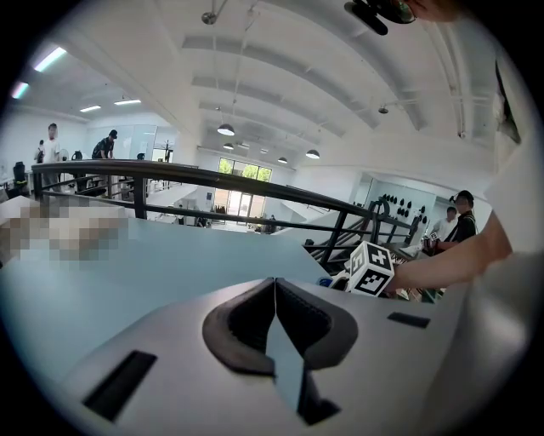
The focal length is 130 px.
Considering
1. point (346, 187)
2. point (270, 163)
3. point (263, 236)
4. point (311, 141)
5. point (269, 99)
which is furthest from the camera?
point (270, 163)

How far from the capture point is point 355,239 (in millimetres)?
3560

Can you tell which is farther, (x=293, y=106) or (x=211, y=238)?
(x=293, y=106)

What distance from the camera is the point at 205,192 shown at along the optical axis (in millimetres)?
6682

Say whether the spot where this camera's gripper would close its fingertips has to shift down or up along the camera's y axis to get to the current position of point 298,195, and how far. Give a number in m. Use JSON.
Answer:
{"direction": "up", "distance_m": 0.191}

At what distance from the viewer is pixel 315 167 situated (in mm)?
5630

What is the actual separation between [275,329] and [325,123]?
17.384ft

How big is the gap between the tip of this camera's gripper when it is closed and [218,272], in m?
0.31

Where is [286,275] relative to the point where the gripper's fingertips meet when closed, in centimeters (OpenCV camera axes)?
(3.6, 14.0, 29.9)

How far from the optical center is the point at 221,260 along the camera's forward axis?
40.3cm

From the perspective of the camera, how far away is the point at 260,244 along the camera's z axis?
1.869 feet

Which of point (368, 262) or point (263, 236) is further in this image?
point (263, 236)

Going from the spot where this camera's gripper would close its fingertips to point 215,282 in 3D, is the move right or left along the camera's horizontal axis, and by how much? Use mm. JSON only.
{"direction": "left", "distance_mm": 163}

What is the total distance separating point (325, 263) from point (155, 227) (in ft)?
4.12

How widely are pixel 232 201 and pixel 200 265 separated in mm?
7202

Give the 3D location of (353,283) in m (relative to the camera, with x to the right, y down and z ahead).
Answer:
(0.151, 0.123, 0.204)

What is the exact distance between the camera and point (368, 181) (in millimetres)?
4561

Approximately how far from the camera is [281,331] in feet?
0.73

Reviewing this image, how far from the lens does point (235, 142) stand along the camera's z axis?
565.2 centimetres

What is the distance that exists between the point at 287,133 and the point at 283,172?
6.710ft

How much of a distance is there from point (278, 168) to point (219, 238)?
646.5 cm

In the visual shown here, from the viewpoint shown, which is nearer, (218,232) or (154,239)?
(154,239)

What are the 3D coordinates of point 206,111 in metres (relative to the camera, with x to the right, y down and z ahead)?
(-2.644, -4.229, 3.881)

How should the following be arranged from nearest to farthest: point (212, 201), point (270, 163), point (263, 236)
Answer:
point (263, 236), point (270, 163), point (212, 201)

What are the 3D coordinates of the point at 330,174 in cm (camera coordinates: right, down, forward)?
(237.0, -177.5, 491.9)

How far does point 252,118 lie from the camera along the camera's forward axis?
167.76 inches

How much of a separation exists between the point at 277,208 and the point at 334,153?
4232mm
